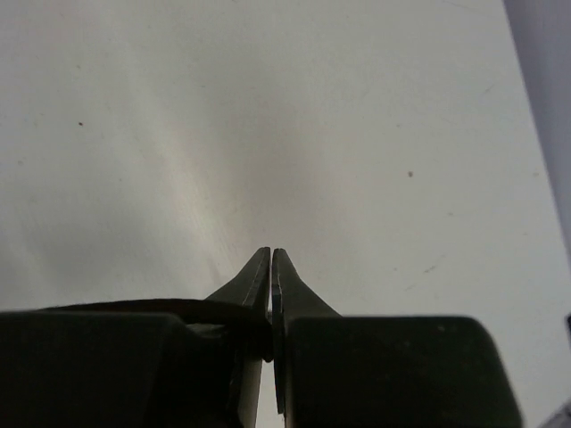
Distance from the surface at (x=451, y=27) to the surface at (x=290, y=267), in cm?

~42.6 cm

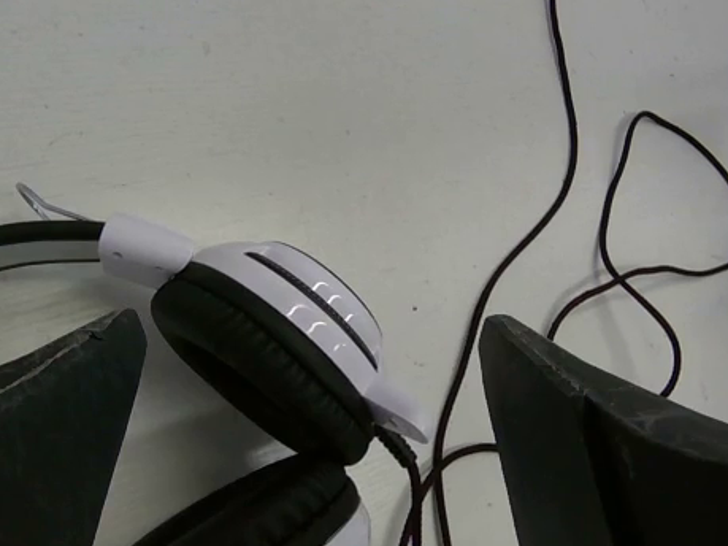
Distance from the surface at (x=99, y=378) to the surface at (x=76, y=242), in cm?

~12.5 cm

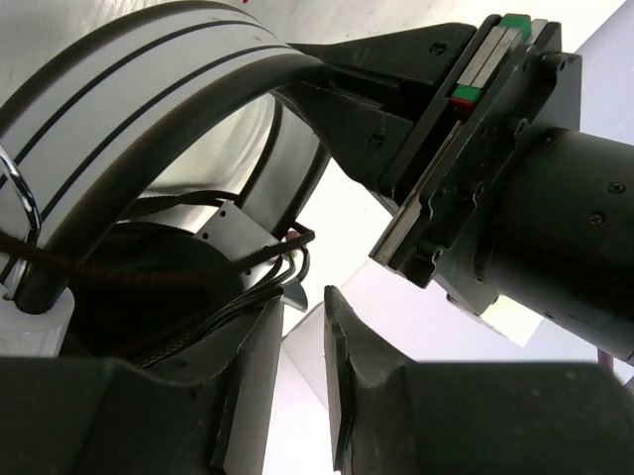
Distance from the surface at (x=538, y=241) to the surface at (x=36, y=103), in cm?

~12.8 cm

